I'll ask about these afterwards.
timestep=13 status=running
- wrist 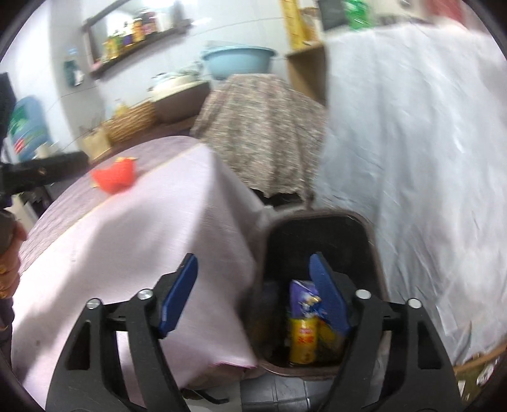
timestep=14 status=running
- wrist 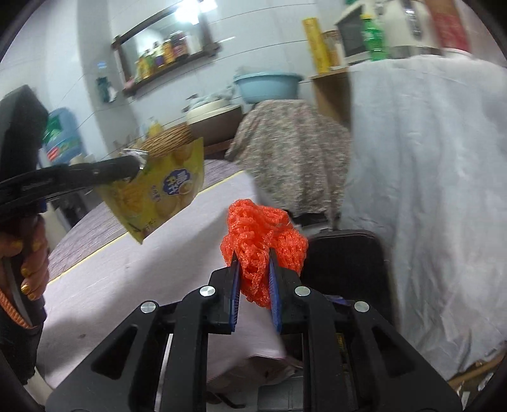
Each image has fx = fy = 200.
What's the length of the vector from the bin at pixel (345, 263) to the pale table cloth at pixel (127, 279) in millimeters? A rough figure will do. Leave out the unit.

478

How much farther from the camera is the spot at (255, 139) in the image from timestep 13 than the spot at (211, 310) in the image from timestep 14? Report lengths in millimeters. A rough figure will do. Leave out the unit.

717

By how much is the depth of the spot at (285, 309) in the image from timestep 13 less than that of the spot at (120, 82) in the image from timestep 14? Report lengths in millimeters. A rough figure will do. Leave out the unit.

528

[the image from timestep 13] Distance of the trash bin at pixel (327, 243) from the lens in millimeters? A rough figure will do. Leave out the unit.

412

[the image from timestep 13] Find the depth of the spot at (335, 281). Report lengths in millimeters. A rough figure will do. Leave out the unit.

79

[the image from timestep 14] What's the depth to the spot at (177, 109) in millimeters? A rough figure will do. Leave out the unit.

1183

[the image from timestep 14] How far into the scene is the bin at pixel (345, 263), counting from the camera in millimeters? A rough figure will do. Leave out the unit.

445

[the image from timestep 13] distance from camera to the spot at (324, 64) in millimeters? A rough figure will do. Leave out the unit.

835

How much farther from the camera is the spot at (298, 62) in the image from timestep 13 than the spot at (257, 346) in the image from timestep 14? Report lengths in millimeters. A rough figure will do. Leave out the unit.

746

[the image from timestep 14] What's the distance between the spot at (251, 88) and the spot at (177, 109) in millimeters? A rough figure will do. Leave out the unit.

665

